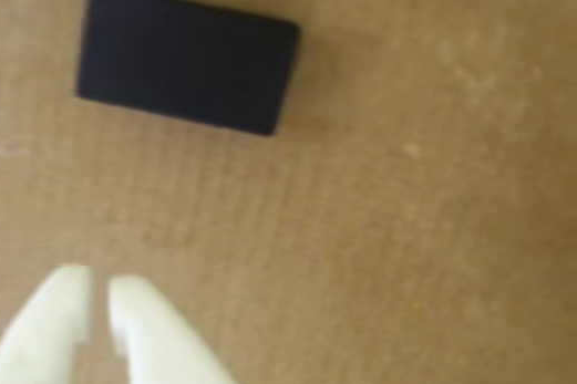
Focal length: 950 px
- What would you say the width of the block is? Reply in plain English.
- It's about 1.9 cm across.
- Compute the depth of the block in camera coordinates. Reply in plain English.
- Depth: 15.7 cm.
- From end to end, how long is the block? Reply in plain English.
- Maybe 3.5 cm.
